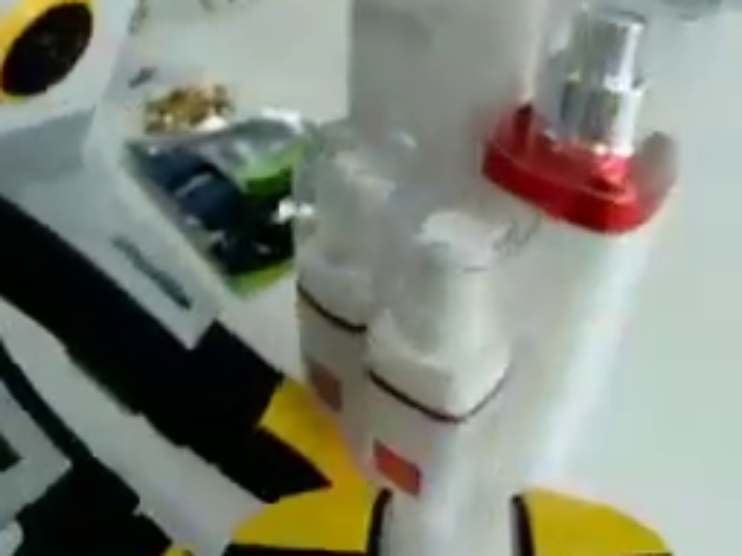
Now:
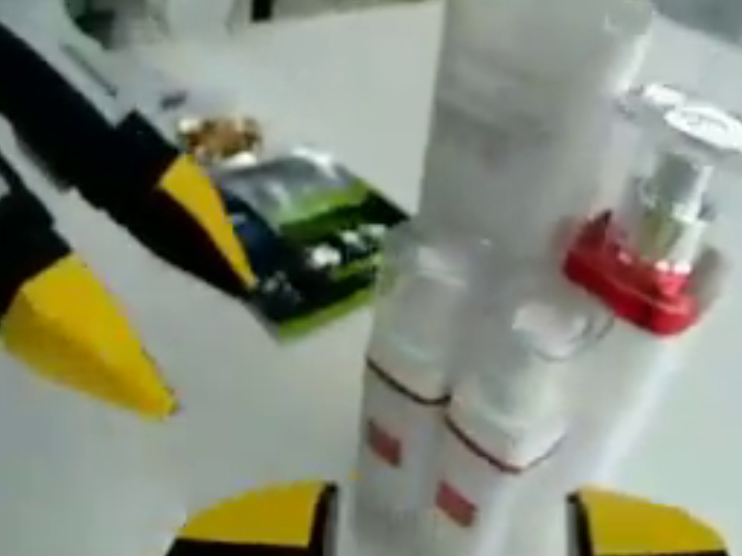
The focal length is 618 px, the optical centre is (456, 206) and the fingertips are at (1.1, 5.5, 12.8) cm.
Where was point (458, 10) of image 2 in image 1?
out of view
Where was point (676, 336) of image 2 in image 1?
[627, 232]
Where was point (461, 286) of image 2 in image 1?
[386, 193]
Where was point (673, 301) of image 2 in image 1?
[617, 190]
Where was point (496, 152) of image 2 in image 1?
[412, 44]
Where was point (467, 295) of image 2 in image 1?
[391, 203]
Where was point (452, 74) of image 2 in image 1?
out of view
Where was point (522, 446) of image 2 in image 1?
[457, 390]
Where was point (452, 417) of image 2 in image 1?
[372, 365]
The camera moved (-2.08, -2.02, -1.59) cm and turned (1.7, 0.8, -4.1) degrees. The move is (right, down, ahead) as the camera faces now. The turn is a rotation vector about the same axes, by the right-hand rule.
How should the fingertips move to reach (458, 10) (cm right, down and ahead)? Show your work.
In image 1: out of view, so can't triangulate
Estimated depth: about 16.1 cm
Right of the camera: about 0.0 cm
Down from the camera: about -5.3 cm
From the fingertips = (right, down, depth) - fingertips = (0.0, -5.3, 16.1) - (1.1, 5.5, 12.8) = (-1.1, -10.8, 3.3) cm
Would the fingertips close on that exact spot? no
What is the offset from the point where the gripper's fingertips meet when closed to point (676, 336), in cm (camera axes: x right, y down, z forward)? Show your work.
In image 1: (627, 232)
Lens distortion: too large to triangulate
Estimated depth: about 13.9 cm
Right of the camera: about 5.3 cm
Down from the camera: about 3.1 cm
From the fingertips = (right, down, depth) - fingertips = (5.3, 3.1, 13.9) - (1.1, 5.5, 12.8) = (4.2, -2.4, 1.1) cm
Would the fingertips close on that exact spot? no
